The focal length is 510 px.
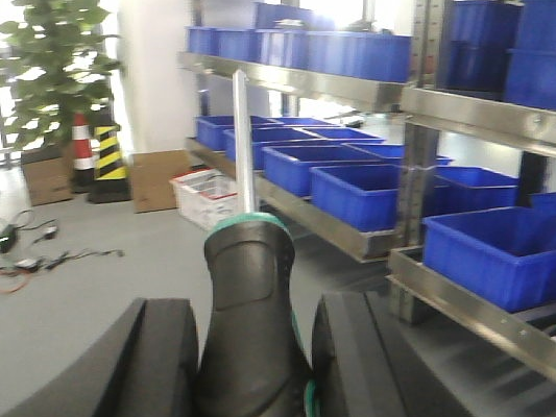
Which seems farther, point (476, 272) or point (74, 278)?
point (74, 278)

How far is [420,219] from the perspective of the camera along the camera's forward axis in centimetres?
179.0

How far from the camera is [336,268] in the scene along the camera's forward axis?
7.964 ft

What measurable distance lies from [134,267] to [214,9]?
1.749 meters

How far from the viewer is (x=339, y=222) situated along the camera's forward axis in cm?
197.9

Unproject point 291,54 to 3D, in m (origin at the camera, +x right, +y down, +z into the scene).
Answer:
(0.053, -0.605, 2.023)

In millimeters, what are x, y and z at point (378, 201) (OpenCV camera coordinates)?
(365, -25, 1898)

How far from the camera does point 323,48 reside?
1864mm

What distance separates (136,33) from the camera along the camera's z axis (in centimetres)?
315.6

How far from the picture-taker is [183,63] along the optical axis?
3.126 meters

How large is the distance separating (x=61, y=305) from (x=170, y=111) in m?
1.624

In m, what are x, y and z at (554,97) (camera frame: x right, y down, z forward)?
(0.819, -0.331, 1.575)

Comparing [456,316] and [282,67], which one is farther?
[282,67]

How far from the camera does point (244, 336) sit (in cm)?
10.3

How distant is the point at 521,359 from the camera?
1.359 metres

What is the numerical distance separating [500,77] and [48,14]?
2.887 meters

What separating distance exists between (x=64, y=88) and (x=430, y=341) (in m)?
2.803

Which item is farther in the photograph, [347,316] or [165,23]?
[165,23]

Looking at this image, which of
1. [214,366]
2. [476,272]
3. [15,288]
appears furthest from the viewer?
[15,288]

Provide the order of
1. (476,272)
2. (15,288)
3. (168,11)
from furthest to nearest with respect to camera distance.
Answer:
(168,11)
(15,288)
(476,272)

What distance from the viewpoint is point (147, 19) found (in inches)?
123.16

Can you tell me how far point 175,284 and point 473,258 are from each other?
132.8 centimetres

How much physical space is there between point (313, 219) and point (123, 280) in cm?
93.1
